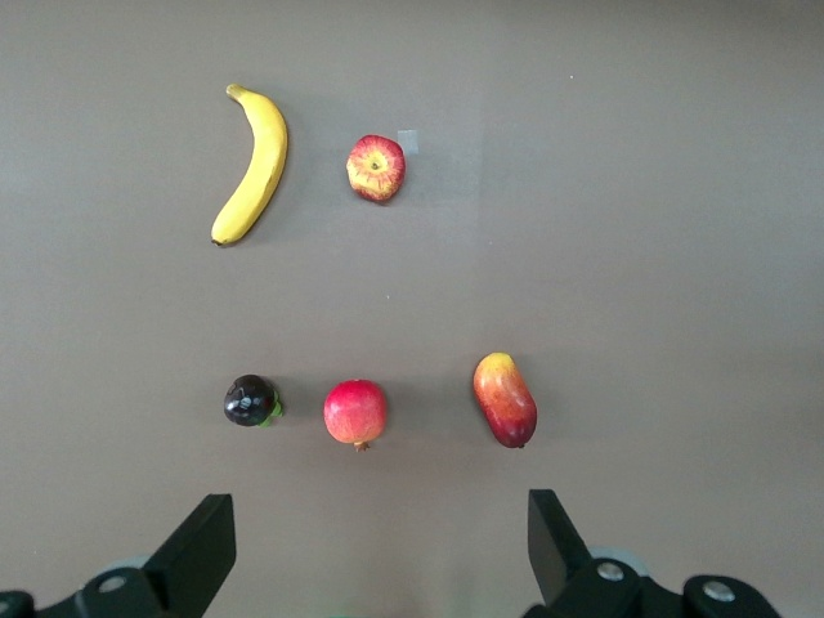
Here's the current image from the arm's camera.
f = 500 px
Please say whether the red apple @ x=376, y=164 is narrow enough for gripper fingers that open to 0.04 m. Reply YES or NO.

NO

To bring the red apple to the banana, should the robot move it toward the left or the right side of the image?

Left

